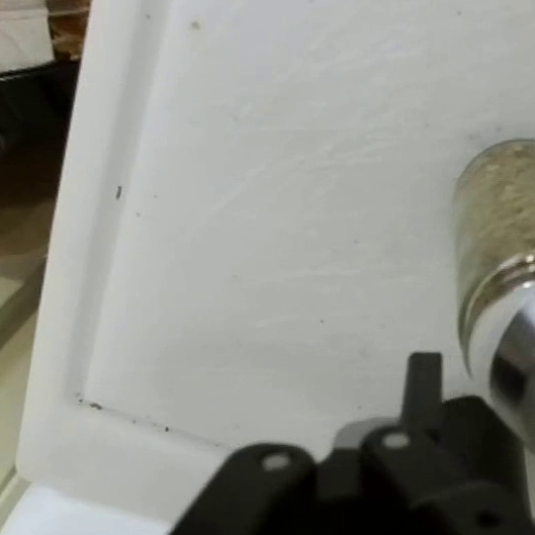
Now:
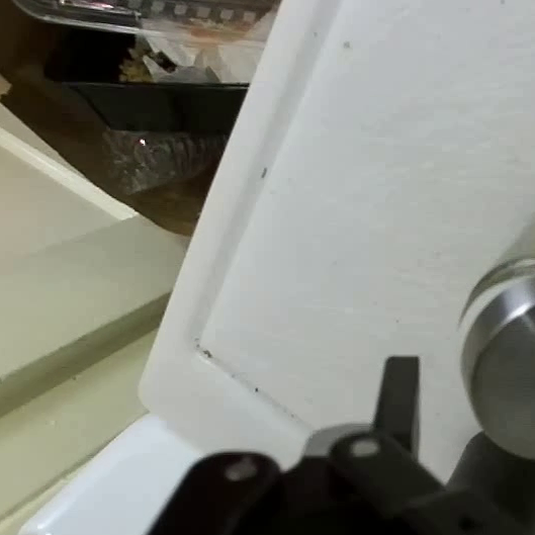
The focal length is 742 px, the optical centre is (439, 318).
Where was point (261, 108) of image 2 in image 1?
[98, 118]
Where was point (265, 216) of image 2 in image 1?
[134, 242]
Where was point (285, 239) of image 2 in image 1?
[166, 262]
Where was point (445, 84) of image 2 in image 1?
[328, 53]
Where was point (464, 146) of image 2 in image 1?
[364, 119]
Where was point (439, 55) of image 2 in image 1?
[314, 20]
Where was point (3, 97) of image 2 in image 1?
out of view
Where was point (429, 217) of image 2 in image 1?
[337, 205]
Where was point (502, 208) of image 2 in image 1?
[418, 180]
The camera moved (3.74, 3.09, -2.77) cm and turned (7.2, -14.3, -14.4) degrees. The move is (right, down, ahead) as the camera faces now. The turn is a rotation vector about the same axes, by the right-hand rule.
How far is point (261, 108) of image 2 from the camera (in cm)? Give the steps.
Match in image 1: (98, 118)
Lens distortion: small
Corrected for the turn = (98, 118) rotated by (-7.2, 14.3, 14.4) degrees = (350, 176)
Disparity in x = 350 - 261 = 89 px
Pixels from centre = 350 - 439 = -89 px
Depth = (focal length × move right - pixels from centre × move ahead) / disparity = (742 × 3.74 - (-89) × (-2.77)) / 89 = (2775.08 - 246.53) / 89 = 2528.55 / 89 = 28.4 cm
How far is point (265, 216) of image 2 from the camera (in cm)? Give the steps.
Match in image 1: (134, 242)
Lens distortion: small
Corrected for the turn = (134, 242) rotated by (-7.2, 14.3, 14.4) degrees = (349, 291)
Disparity in x = 349 - 265 = 84 px
Pixels from centre = 349 - 439 = -90 px
Depth = (focal length × move right - pixels from centre × move ahead) / disparity = (742 × 3.74 - (-90) × (-2.77)) / 84 = (2775.08 - 249.3) / 84 = 2525.78 / 84 = 30.1 cm
